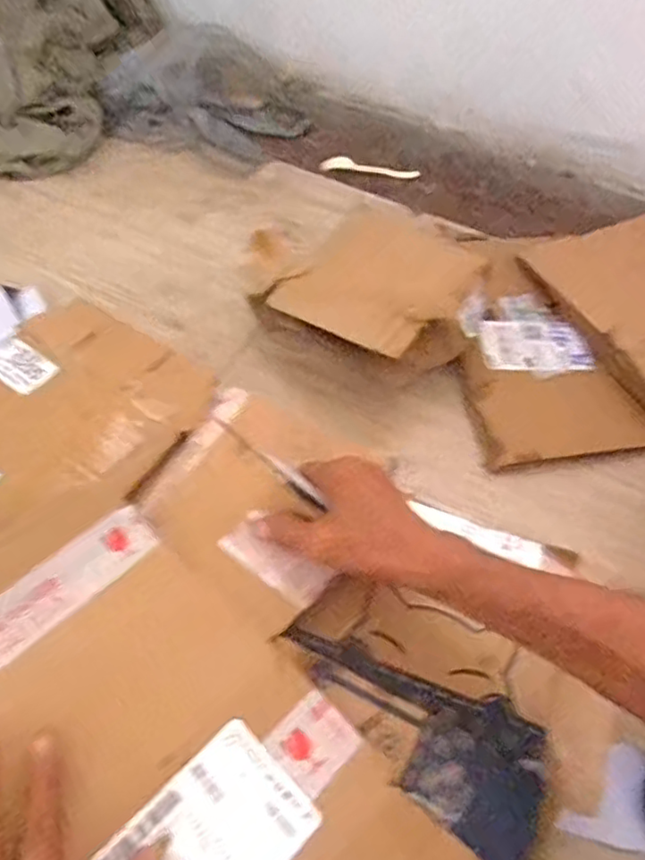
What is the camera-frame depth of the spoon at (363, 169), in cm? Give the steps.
Edges: (319, 163), (420, 173)
Real size across the view ~ 15.4 cm
Apparent size = sqrt((420 - 319)**2 + (173 - 163)**2) = 101 px
Focal length ~ 640 px
Distance = focal length * real size / apparent size = 640 * 15.4 / 101 = 97.6 cm
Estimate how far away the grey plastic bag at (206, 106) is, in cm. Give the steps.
Edges: (101, 82), (309, 132)
Real size across the view ~ 33.7 cm
Apparent size = sqrt((309 - 101)**2 + (132 - 82)**2) = 214 px
Distance = focal length * real size / apparent size = 640 * 33.7 / 214 = 100.8 cm
